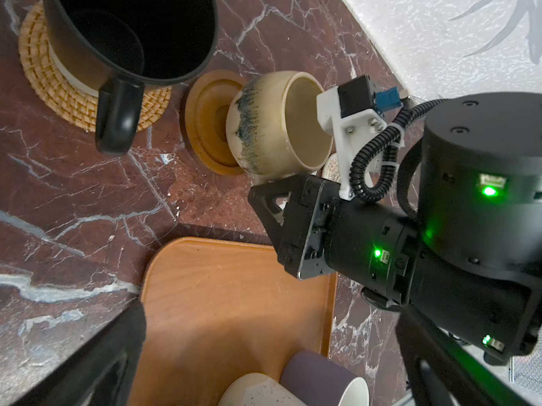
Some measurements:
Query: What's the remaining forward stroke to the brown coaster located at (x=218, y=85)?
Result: Around 234 mm forward.
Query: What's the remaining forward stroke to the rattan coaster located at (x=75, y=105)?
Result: Around 142 mm forward.
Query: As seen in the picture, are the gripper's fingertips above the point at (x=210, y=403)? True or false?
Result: True.
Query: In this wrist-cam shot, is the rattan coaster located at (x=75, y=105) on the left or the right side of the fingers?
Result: My answer: left.
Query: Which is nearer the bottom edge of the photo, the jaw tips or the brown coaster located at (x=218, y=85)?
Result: The jaw tips are nearer the bottom of the photo than the brown coaster located at (x=218, y=85).
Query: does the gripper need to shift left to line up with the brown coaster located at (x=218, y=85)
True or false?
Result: true
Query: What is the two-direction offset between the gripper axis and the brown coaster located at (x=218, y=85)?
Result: It's 53 mm left and 38 mm up in the gripper's frame.
